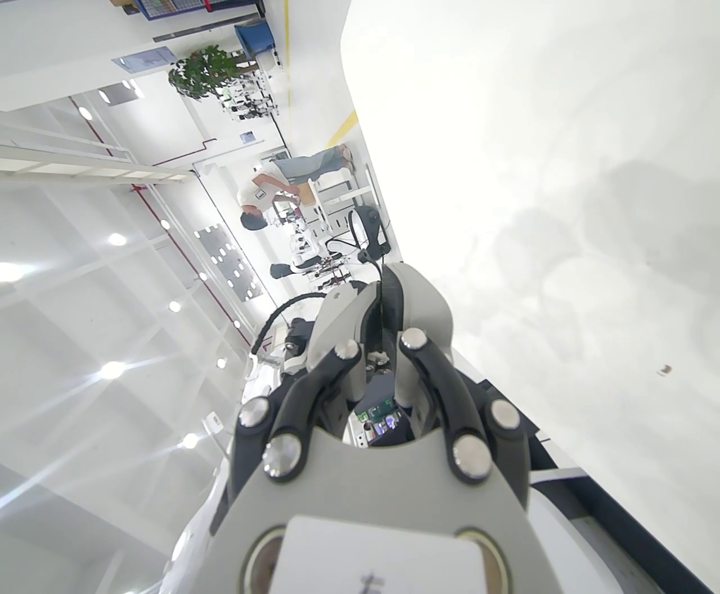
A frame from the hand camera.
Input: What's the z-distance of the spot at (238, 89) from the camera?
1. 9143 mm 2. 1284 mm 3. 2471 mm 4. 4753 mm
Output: 4. 4753 mm
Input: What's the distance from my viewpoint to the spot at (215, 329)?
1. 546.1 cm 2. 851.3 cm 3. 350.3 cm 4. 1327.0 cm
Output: 1. 546.1 cm
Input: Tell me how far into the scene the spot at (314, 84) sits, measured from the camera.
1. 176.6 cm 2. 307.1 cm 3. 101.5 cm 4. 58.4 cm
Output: 2. 307.1 cm
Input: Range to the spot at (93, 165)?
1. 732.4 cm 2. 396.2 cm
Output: 2. 396.2 cm
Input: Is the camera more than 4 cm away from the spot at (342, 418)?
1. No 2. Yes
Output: 2. Yes
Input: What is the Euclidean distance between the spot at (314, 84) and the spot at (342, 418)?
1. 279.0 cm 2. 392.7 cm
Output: 2. 392.7 cm
